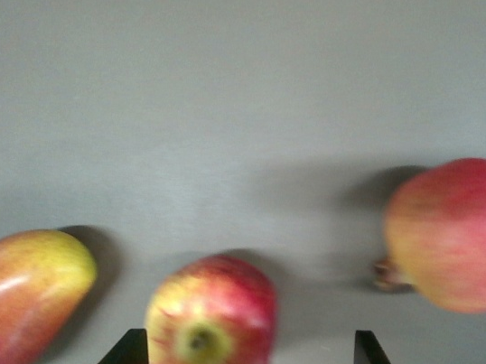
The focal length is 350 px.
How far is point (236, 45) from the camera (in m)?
0.22
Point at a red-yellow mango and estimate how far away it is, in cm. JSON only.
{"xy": [26, 300], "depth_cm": 18.7}
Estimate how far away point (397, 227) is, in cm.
16.7
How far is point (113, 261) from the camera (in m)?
0.23
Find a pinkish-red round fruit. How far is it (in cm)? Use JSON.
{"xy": [473, 236], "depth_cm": 14.3}
